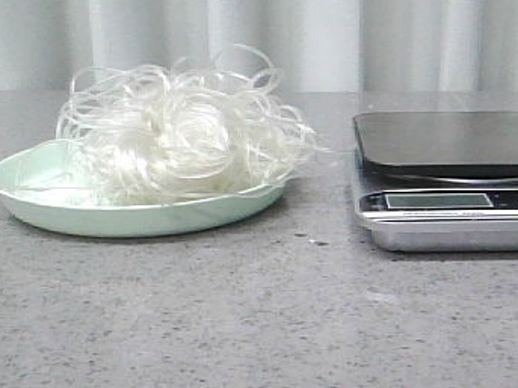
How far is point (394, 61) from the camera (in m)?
0.910
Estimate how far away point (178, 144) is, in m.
0.388
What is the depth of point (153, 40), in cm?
87.4
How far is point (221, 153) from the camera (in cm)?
38.6
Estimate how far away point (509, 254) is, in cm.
37.4
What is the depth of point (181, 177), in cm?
38.4
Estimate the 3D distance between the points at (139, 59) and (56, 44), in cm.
11.9
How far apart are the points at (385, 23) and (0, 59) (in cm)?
44.6
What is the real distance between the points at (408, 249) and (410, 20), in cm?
60.0
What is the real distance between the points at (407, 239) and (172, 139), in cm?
13.2
